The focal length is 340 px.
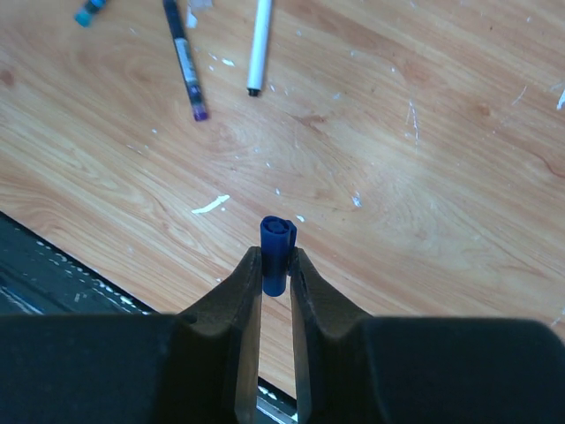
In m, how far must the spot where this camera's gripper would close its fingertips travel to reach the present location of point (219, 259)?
0.136

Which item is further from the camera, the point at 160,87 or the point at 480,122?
the point at 160,87

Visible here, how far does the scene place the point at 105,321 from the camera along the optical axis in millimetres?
34

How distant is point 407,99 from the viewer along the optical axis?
22.9cm

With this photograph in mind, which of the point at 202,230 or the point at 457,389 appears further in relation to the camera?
the point at 202,230

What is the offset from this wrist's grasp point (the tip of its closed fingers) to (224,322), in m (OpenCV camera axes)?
(-0.005, 0.004, -0.077)

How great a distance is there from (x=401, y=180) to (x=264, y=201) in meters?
0.100

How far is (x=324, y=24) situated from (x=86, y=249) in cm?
26.7

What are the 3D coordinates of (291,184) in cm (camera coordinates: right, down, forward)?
(0.9, -1.9, 25.5)

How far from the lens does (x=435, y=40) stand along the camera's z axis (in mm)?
219

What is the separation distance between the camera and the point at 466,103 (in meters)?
0.222

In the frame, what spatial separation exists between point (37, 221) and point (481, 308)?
37.4 cm

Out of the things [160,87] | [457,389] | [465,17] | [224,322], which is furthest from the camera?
[160,87]

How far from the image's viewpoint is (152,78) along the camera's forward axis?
0.262 meters

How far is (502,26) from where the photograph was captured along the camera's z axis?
0.210 metres

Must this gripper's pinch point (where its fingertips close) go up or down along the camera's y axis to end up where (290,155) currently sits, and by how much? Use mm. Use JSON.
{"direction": "up", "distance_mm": 59}

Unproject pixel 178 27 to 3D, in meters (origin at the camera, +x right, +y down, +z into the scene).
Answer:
(-0.073, -0.131, 0.244)

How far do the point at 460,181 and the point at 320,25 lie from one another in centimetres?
14.2

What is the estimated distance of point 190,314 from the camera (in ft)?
0.255

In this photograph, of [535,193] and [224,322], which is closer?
[224,322]

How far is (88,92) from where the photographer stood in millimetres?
275

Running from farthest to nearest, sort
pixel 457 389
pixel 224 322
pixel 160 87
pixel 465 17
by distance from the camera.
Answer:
pixel 160 87 > pixel 465 17 > pixel 224 322 > pixel 457 389

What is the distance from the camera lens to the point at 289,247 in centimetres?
13.5

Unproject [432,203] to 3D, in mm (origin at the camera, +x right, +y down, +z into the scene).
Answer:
(105, -4, 237)

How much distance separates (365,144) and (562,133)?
0.121 meters

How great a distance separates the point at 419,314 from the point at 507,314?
58 mm

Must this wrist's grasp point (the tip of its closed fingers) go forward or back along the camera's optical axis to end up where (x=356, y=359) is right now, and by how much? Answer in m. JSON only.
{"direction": "back", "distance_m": 0.108}
